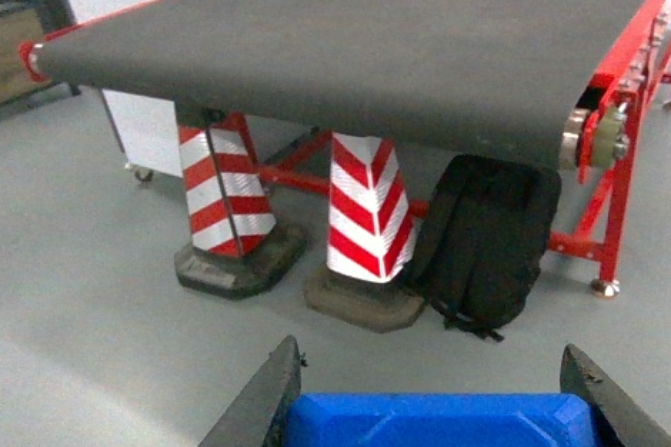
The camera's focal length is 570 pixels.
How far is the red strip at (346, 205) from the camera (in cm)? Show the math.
True size ≈ 14.8 cm
Edge pixels: (330, 193), (374, 226)
Apparent size = sqrt((374 - 330)^2 + (226 - 193)^2) = 55 px
Depth = focal length * true size / apparent size = 570 * 14.8 / 55 = 153.4 cm
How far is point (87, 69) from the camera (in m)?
1.233
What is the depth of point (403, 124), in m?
0.894
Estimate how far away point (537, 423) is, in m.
0.072
